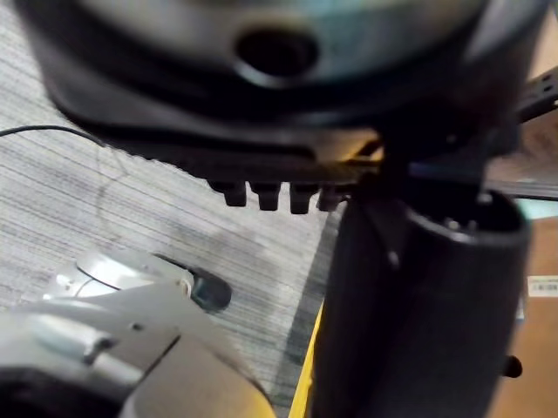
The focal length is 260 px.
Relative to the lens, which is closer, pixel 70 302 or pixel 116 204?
pixel 70 302

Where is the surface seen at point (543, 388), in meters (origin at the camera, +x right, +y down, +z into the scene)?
(0.311, 0.200, 0.312)

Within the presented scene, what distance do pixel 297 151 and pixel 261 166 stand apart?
1.2 centimetres

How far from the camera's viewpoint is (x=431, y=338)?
0.141ft

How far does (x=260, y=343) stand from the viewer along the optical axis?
59.5 centimetres

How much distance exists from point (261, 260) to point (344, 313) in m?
0.576

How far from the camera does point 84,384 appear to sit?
5.4cm

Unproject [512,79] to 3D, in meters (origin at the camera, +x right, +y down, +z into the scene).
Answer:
(0.042, -0.028, 0.048)

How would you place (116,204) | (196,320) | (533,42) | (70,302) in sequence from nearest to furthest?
1. (533,42)
2. (70,302)
3. (196,320)
4. (116,204)

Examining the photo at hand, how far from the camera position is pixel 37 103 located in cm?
47.7

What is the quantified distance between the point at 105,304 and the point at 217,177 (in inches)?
2.47

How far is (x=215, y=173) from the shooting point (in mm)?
70

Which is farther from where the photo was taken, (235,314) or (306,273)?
(306,273)

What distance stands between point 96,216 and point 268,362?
0.470m

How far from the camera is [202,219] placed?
0.575 metres

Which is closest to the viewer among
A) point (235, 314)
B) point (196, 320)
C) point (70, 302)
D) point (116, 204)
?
point (70, 302)

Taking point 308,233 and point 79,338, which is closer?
point 79,338

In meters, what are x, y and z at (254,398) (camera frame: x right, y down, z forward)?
(-0.012, 0.060, 0.092)

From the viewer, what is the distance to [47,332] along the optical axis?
0.198 feet

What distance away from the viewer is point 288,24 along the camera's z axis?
39mm

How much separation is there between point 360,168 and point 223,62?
36 mm

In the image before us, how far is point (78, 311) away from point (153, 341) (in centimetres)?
2.3

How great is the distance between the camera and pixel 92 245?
0.485 metres
